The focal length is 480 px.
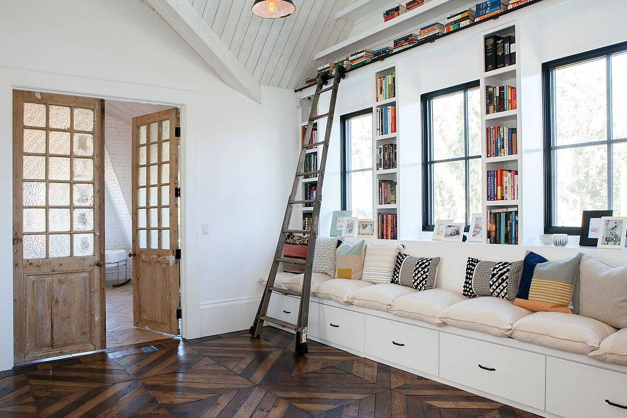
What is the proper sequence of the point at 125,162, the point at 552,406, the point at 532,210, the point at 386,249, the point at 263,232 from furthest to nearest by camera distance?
1. the point at 125,162
2. the point at 263,232
3. the point at 386,249
4. the point at 532,210
5. the point at 552,406

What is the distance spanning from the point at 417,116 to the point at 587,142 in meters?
1.56

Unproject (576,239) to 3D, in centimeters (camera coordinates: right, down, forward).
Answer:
(193, 23, 350)

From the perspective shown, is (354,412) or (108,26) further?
(108,26)

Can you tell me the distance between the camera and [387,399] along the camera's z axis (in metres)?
3.12

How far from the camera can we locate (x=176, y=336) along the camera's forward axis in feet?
16.0

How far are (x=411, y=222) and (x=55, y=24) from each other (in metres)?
3.60

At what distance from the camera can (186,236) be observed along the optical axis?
188 inches

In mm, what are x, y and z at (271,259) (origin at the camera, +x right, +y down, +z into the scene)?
(-471, 569, 5440)

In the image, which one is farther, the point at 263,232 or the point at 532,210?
the point at 263,232

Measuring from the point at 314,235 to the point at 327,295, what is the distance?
22.1 inches

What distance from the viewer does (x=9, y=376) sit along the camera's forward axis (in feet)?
12.2

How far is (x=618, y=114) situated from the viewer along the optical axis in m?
3.39

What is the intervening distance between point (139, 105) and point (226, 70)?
115 inches

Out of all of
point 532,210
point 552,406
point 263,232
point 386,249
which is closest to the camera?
point 552,406

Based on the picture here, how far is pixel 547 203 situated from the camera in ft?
12.2

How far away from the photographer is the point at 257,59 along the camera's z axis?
5146 millimetres

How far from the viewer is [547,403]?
2732mm

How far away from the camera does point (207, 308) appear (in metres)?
4.92

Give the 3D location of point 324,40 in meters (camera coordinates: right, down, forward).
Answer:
(0.13, -1.88, 5.36)

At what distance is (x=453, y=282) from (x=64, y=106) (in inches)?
147

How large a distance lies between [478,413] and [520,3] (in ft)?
9.37

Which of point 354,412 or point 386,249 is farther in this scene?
point 386,249
